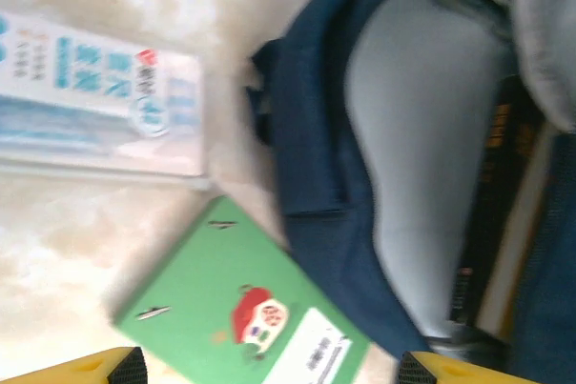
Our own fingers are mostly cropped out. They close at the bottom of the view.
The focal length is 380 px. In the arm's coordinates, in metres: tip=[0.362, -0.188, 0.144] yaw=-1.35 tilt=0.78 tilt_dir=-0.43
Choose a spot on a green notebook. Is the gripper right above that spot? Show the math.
Green notebook: at (248, 324)
Spot straight below the gripper: (157, 326)
Error right in the picture ~ 0.051 m
Error up in the picture ~ -0.001 m
Picture right, in the arm's axes = (cos(yaw), sin(yaw)) = (cos(-1.35), sin(-1.35)) = (0.219, -0.976)
Picture up, in the arm's axes = (-sin(yaw), cos(yaw)) = (0.976, 0.219)
Move = error right * picture right + error up * picture up = 0.051 * (0.219, -0.976) + (-0.001) * (0.976, 0.219) = (0.010, -0.050) m
New position = tip + move = (0.362, -0.188) + (0.010, -0.050) = (0.372, -0.238) m
Length of the move = sqrt(0.010**2 + (-0.050)**2) = 0.051 m
Lined up (within 0.02 m)? 0.051 >= 0.02, so no
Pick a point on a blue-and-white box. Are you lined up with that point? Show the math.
Blue-and-white box: at (86, 95)
Spot straight below the gripper: (157, 326)
Error right in the picture ~ -0.040 m
Error up in the picture ~ 0.120 m
Picture right, in the arm's axes = (cos(yaw), sin(yaw)) = (cos(-1.35), sin(-1.35)) = (0.219, -0.976)
Picture up, in the arm's axes = (-sin(yaw), cos(yaw)) = (0.976, 0.219)
Move = error right * picture right + error up * picture up = -0.040 * (0.219, -0.976) + 0.120 * (0.976, 0.219) = (0.108, 0.065) m
New position = tip + move = (0.362, -0.188) + (0.108, 0.065) = (0.470, -0.123) m
Length of the move = sqrt(0.108**2 + 0.065**2) = 0.126 m
Lined up (within 0.02 m)? 0.126 >= 0.02, so no
